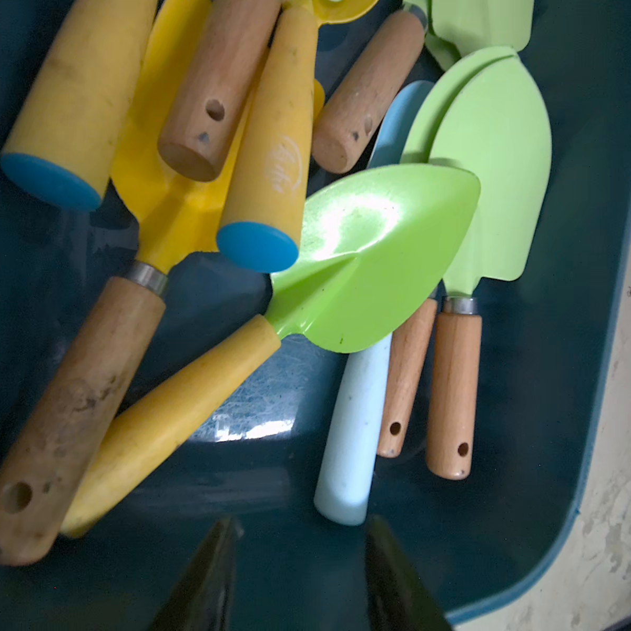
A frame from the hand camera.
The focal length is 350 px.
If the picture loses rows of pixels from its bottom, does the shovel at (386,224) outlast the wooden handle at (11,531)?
yes

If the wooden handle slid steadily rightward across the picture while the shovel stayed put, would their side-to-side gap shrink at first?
yes

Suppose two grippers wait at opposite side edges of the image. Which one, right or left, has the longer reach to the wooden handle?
right

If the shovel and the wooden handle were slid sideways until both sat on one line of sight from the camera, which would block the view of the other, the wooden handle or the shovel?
the wooden handle

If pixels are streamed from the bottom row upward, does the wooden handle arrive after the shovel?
no

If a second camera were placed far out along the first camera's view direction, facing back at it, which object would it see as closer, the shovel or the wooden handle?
the shovel

